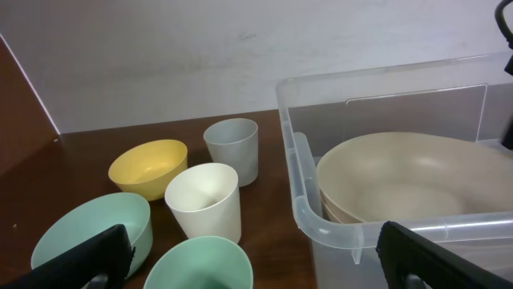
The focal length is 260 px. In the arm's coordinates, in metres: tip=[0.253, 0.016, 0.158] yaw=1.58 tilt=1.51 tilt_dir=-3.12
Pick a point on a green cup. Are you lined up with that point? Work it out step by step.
Green cup: pixel (205, 264)
Where the gripper would land if lowered vertically: below the picture
Error right in the picture ~ -0.056 m
Error up in the picture ~ 0.072 m
Picture right, in the arm's axes = (cos(yaw), sin(yaw)) = (cos(1.58), sin(1.58)) = (-0.009, 1.000)
Picture up, in the arm's axes = (-sin(yaw), cos(yaw)) = (-1.000, -0.009)
Move = error right * picture right + error up * picture up = -0.056 * (-0.009, 1.000) + 0.072 * (-1.000, -0.009) = (-0.071, -0.057) m
New position = tip + move = (0.253, 0.016) + (-0.071, -0.057) = (0.182, -0.041) m
Length of the move = sqrt((-0.071)**2 + (-0.057)**2) = 0.091 m
Lined up (within 0.02 m)? 0.091 >= 0.02, so no
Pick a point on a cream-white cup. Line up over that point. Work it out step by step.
Cream-white cup: pixel (202, 191)
Where the gripper would land if lowered vertically: below the picture
Error right in the picture ~ -0.080 m
Error up in the picture ~ 0.175 m
Picture right, in the arm's axes = (cos(yaw), sin(yaw)) = (cos(1.58), sin(1.58)) = (-0.009, 1.000)
Picture up, in the arm's axes = (-sin(yaw), cos(yaw)) = (-1.000, -0.009)
Move = error right * picture right + error up * picture up = -0.080 * (-0.009, 1.000) + 0.175 * (-1.000, -0.009) = (-0.174, -0.082) m
New position = tip + move = (0.253, 0.016) + (-0.174, -0.082) = (0.079, -0.066) m
Length of the move = sqrt((-0.174)**2 + (-0.082)**2) = 0.192 m
Lined up before the move (within 0.02 m)? 0.192 >= 0.02, so no
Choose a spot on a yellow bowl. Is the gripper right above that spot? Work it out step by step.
Yellow bowl: pixel (143, 171)
Where the gripper would land if lowered vertically: below the picture
Error right in the picture ~ -0.218 m
Error up in the picture ~ 0.296 m
Picture right, in the arm's axes = (cos(yaw), sin(yaw)) = (cos(1.58), sin(1.58)) = (-0.009, 1.000)
Picture up, in the arm's axes = (-sin(yaw), cos(yaw)) = (-1.000, -0.009)
Move = error right * picture right + error up * picture up = -0.218 * (-0.009, 1.000) + 0.296 * (-1.000, -0.009) = (-0.294, -0.221) m
New position = tip + move = (0.253, 0.016) + (-0.294, -0.221) = (-0.041, -0.205) m
Length of the move = sqrt((-0.294)**2 + (-0.221)**2) = 0.368 m
Lined up (within 0.02 m)? 0.368 >= 0.02, so no
